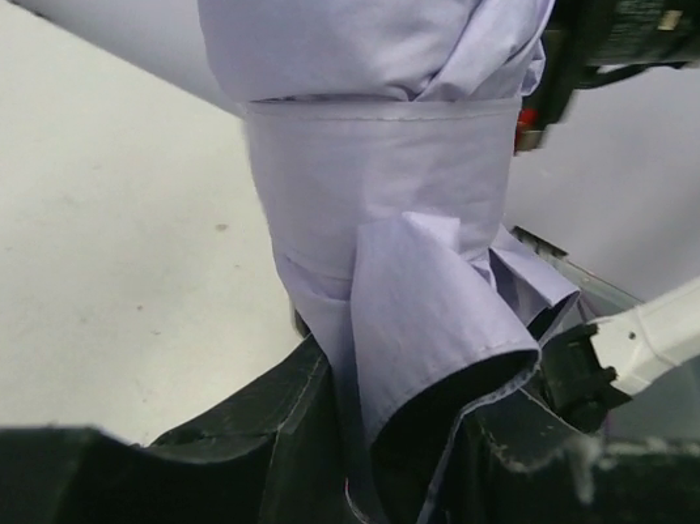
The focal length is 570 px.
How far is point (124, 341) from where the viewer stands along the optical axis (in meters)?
0.52

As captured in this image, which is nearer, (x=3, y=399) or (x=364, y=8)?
(x=364, y=8)

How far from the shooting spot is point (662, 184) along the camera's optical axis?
70.4cm

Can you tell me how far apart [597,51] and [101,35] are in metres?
0.77

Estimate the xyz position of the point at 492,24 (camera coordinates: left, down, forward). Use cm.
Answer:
(-2.4, -3.9, 9.2)

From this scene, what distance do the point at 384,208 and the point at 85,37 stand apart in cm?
83.2

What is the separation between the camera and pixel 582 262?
0.82 meters

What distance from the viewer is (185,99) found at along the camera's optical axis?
0.74m

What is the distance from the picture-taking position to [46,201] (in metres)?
0.58

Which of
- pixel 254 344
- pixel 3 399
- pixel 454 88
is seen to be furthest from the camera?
pixel 254 344

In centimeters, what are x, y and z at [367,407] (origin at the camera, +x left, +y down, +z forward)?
(-0.3, 2.6, 10.1)

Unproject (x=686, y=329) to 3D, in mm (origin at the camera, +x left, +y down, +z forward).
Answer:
(-283, 57, 444)

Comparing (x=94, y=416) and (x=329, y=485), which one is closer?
(x=329, y=485)

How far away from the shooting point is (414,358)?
0.305ft

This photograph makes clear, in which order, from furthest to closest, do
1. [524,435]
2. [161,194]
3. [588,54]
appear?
1. [161,194]
2. [588,54]
3. [524,435]

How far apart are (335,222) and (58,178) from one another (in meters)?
0.58

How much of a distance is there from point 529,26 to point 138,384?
0.48 m

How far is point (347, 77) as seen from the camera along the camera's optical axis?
0.09 meters

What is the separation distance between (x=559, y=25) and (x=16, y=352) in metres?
0.48

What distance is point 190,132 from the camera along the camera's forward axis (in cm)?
71.0

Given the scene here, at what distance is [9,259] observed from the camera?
533 millimetres

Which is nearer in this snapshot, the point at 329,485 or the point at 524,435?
the point at 524,435

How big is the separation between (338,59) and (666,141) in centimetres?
71.1
